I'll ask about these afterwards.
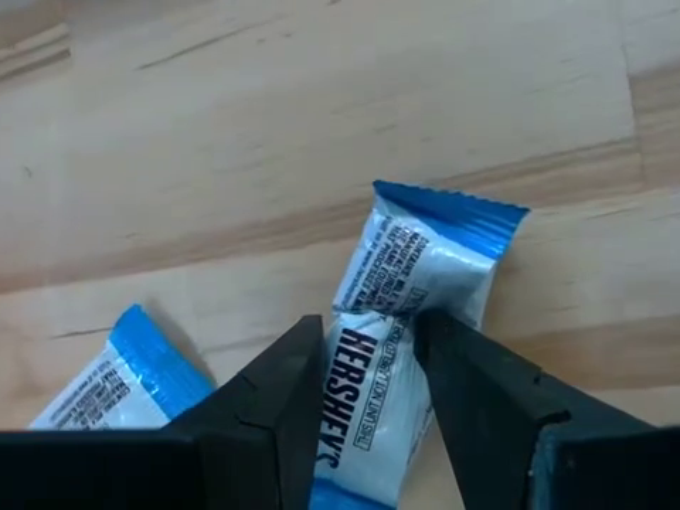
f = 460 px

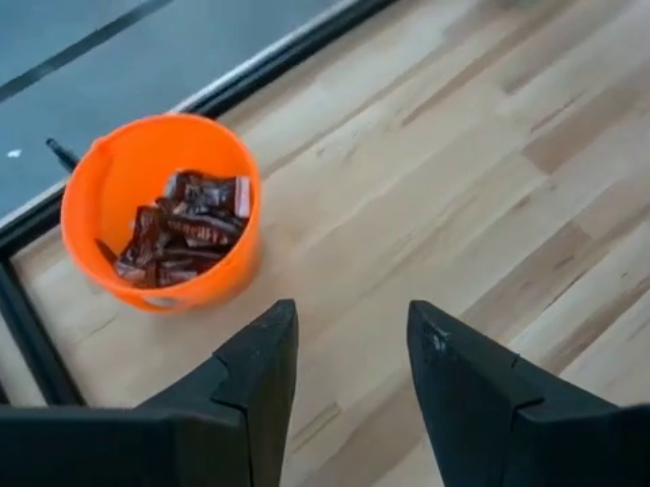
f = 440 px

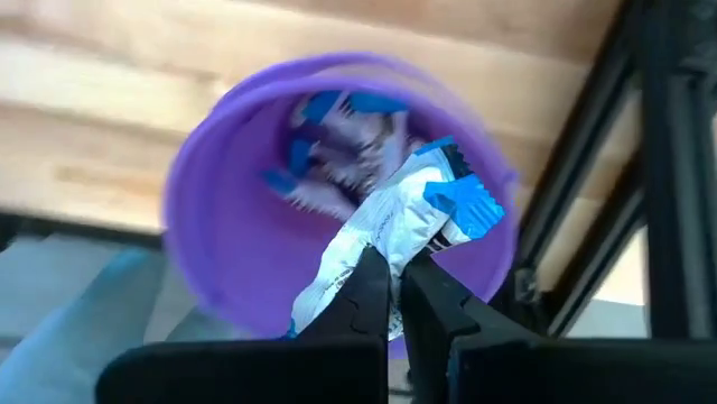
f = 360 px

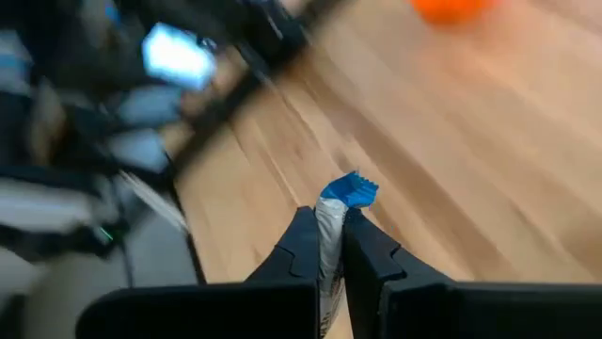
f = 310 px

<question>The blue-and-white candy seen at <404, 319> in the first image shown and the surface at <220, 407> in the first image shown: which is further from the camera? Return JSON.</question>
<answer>{"value": "blue-and-white candy seen at <404, 319> in the first image shown"}</answer>
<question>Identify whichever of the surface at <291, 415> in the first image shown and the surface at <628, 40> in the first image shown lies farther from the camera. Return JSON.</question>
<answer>{"value": "surface at <628, 40> in the first image shown"}</answer>
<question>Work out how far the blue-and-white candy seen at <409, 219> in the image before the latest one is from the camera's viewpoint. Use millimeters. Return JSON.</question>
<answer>{"value_mm": 94}</answer>
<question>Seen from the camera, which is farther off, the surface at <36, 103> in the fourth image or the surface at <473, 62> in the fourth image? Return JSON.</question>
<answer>{"value": "surface at <473, 62> in the fourth image"}</answer>
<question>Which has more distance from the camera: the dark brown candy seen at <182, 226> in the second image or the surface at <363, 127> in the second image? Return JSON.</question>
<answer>{"value": "surface at <363, 127> in the second image"}</answer>
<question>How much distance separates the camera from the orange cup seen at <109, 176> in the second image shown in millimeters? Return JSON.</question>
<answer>{"value_mm": 354}</answer>
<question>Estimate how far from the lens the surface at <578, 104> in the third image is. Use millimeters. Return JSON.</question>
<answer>{"value_mm": 232}</answer>
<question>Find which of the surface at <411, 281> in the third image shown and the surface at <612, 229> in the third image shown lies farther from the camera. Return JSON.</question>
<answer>{"value": "surface at <612, 229> in the third image shown"}</answer>
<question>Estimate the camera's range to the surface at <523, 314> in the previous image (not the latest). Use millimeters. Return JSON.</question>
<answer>{"value_mm": 269}</answer>
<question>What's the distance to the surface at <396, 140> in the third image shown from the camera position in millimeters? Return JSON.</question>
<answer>{"value_mm": 214}</answer>
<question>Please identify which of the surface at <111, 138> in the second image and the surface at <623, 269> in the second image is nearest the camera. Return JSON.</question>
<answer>{"value": "surface at <111, 138> in the second image"}</answer>
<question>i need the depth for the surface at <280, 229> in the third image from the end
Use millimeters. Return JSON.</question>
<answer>{"value_mm": 429}</answer>
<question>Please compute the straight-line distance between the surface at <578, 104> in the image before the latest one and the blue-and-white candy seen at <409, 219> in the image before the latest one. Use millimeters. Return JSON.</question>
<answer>{"value_mm": 199}</answer>
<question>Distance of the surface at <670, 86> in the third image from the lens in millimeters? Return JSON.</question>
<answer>{"value_mm": 161}</answer>
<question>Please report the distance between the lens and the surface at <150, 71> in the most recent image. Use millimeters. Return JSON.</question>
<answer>{"value_mm": 190}</answer>
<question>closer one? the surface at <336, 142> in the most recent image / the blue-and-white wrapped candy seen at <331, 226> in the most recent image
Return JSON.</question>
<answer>{"value": "blue-and-white wrapped candy seen at <331, 226> in the most recent image"}</answer>
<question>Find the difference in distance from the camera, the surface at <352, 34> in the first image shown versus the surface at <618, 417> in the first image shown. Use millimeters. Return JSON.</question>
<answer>{"value_mm": 48}</answer>
